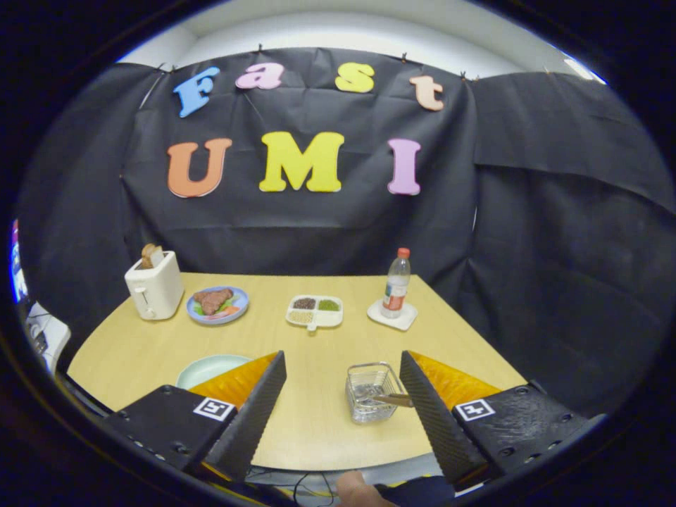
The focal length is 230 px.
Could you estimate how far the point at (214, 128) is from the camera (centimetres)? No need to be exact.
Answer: 75 centimetres
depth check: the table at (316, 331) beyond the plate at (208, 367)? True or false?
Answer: true
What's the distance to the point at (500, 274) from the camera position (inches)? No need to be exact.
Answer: 33 inches
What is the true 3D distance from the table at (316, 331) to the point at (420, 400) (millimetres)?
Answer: 507 millimetres
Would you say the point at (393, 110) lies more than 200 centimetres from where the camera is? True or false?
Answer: false
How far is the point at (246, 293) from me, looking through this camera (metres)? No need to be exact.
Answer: 0.67 metres
